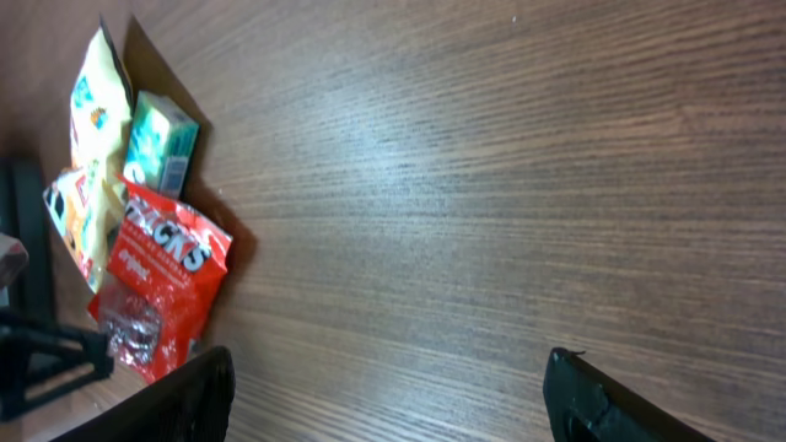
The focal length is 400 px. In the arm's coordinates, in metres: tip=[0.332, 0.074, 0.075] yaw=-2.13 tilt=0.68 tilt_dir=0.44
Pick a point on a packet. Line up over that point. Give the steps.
Packet: pixel (167, 259)
Going straight down, the gripper lands at: (507, 290)
Error right in the image ≈ -0.243 m
Error up in the image ≈ -0.011 m (as if seen from straight overhead; perspective puts the point's pixel above the landing spot)
Image right, in the arm's axes = (cos(yaw), sin(yaw)) = (cos(-2.13), sin(-2.13)) = (-0.531, -0.848)
Image up, in the arm's axes = (-sin(yaw), cos(yaw)) = (0.848, -0.531)
Move = error right × image right + error up × image up = -0.243 × (-0.531, -0.848) + (-0.011) × (0.848, -0.531) = (0.120, 0.212) m
New position = tip + move = (0.332, 0.074) + (0.120, 0.212) = (0.452, 0.286) m
Distance to move = √(0.120² + 0.212²) = 0.244 m
Lined up before moving (within 0.02 m)? 0.244 ≥ 0.02, so no
